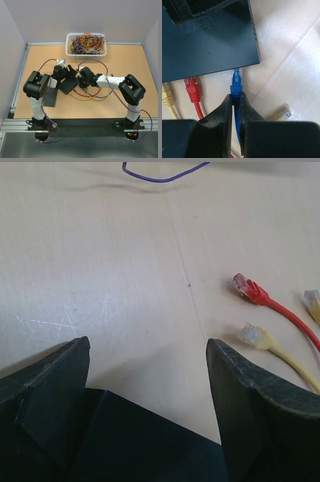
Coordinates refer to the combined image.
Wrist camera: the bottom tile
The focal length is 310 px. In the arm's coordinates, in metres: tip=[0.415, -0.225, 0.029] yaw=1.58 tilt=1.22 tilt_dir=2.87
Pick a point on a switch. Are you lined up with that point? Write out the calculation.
Switch: at (141, 450)
Spot straight below the gripper: (122, 348)
Gap right in the image ≈ -0.003 m
Gap up in the image ≈ -0.046 m
Image right, in the arm's axes = (cos(yaw), sin(yaw)) = (cos(1.58), sin(1.58)) = (-0.009, 1.000)
Image up, in the arm's axes = (-sin(yaw), cos(yaw)) = (-1.000, -0.009)
Move = gap right × image right + gap up × image up = -0.003 × (-0.009, 1.000) + (-0.046) × (-1.000, -0.009) = (0.046, -0.003) m
New position = tip + move = (0.415, -0.225) + (0.046, -0.003) = (0.461, -0.228) m
Distance to move = √(0.046² + (-0.003)²) = 0.046 m
Lined up (within 0.02 m)? 0.046 ≥ 0.02, so no
